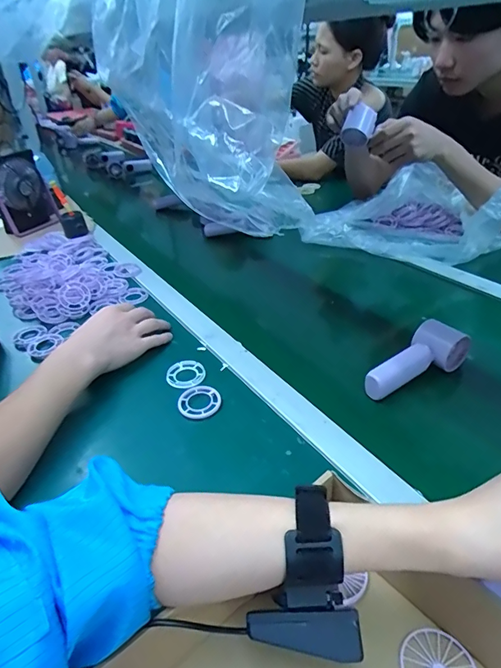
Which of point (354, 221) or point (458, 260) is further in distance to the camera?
point (354, 221)

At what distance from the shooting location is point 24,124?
1.367 metres

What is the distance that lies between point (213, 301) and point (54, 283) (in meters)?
0.821

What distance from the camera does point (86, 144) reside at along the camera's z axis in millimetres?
2196

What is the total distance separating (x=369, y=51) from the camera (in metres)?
1.237

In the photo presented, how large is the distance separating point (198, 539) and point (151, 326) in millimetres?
435

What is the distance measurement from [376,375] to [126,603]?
0.375 m

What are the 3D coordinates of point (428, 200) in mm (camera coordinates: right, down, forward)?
(427, -320, 1049)

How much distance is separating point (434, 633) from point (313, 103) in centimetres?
152.2

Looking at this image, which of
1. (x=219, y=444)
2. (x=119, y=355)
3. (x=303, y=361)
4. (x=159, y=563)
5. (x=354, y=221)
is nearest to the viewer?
(x=159, y=563)

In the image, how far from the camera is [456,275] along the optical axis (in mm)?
795

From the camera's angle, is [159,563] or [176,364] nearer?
[159,563]

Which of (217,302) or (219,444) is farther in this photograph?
(217,302)

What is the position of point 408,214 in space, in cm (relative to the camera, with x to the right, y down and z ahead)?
(37.6, -28.4, 103.8)

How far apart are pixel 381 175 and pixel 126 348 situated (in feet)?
2.807

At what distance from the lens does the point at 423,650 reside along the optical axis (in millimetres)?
314

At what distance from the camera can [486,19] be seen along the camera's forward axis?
2.426ft

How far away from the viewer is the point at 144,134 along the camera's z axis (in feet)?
1.705

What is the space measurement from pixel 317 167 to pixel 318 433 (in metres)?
1.074

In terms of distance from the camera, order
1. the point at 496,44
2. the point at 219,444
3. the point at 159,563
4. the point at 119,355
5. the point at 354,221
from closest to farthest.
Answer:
the point at 159,563 → the point at 219,444 → the point at 119,355 → the point at 496,44 → the point at 354,221

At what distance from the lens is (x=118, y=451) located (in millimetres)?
508

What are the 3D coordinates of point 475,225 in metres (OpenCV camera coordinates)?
(0.410, -0.197, 0.795)

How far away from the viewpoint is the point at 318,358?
1165 mm
